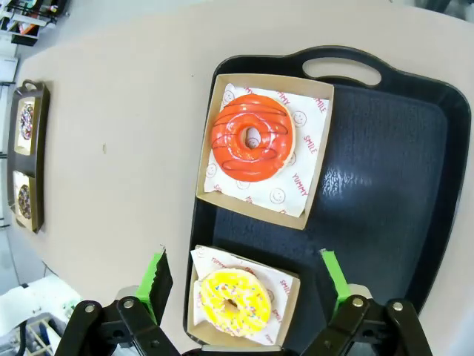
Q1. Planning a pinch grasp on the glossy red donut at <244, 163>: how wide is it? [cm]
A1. 7.5 centimetres

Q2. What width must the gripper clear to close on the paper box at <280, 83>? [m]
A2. 0.111 metres

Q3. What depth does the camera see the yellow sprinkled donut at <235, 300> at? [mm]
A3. 269 millimetres

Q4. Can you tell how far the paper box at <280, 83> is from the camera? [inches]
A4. 8.9 inches

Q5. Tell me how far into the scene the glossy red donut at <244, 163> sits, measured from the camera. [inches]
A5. 9.4 inches

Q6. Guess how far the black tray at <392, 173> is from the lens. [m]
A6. 0.232 metres

